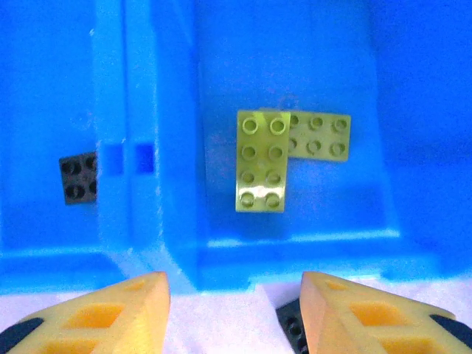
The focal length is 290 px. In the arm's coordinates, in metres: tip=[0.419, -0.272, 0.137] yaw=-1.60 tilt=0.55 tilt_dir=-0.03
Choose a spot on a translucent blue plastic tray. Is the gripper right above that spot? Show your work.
Translucent blue plastic tray: pixel (332, 59)
Where the gripper would land: (232, 248)
Error right in the image ≈ 0.072 m
Error up in the image ≈ 0.131 m
Image right, in the arm's axes = (cos(yaw), sin(yaw)) = (cos(-1.60), sin(-1.60)) = (-0.029, -1.000)
Image up, in the arm's axes = (-sin(yaw), cos(yaw)) = (1.000, -0.029)
Move = error right × image right + error up × image up = 0.072 × (-0.029, -1.000) + 0.131 × (1.000, -0.029) = (0.129, -0.076) m
New position = tip + move = (0.419, -0.272) + (0.129, -0.076) = (0.548, -0.348) m
Distance to move = √(0.129² + (-0.076)²) = 0.150 m
Lined up (within 0.02 m)? 0.150 ≥ 0.02, so no
